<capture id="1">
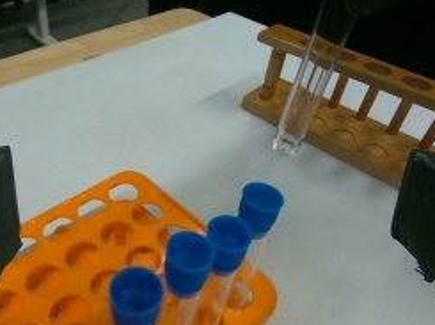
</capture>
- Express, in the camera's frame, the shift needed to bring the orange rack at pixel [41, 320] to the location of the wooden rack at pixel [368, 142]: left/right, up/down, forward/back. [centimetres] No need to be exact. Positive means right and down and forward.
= [+24, -8, +18]
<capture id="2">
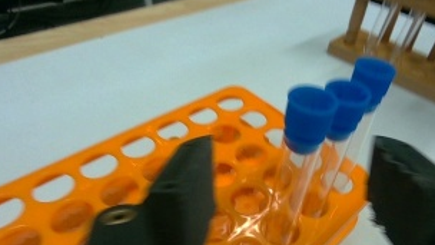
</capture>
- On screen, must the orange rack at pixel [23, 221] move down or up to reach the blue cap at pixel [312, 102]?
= up
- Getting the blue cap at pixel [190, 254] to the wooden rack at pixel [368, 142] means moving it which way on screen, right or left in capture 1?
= right
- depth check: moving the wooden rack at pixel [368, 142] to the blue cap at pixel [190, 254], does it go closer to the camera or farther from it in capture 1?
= closer
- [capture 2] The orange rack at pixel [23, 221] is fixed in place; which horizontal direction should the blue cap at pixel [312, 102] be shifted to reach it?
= left
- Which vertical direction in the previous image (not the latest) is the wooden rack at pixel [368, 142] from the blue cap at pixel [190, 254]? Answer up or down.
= up
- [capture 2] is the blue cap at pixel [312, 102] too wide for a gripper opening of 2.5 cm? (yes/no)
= No.
